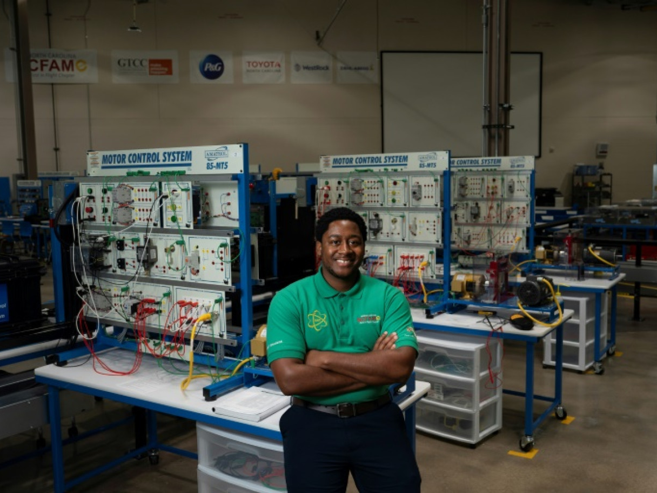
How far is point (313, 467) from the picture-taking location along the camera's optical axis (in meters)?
2.30

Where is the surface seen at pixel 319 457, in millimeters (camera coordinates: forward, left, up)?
(2308, 33, -779)

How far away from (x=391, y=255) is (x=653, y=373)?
287 centimetres

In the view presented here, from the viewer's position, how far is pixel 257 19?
601 inches

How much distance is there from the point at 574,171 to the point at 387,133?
509cm

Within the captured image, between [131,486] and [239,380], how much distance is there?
137cm

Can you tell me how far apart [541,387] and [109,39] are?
13.0 meters

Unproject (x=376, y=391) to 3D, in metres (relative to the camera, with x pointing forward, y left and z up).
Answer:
(2.39, -0.18, -0.55)

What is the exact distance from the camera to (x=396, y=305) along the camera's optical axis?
2459 millimetres

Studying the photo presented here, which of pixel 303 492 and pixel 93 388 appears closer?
pixel 303 492

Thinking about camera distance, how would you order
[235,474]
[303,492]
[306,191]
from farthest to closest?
[306,191], [235,474], [303,492]

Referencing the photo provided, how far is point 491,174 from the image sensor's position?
7.55m

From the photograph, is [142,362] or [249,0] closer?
[142,362]

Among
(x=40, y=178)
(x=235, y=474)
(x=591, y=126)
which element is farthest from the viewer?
(x=591, y=126)

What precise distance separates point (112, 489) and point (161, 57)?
1275cm

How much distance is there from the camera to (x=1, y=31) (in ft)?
47.8

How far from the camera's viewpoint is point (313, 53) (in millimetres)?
15535

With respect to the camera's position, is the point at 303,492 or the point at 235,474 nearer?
the point at 303,492

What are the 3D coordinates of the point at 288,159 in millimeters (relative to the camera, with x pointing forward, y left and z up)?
(15684, 998, 2192)

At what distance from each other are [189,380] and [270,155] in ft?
41.0

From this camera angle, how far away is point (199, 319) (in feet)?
11.0

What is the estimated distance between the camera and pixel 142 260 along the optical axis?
3635 mm

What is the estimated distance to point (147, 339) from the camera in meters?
3.75
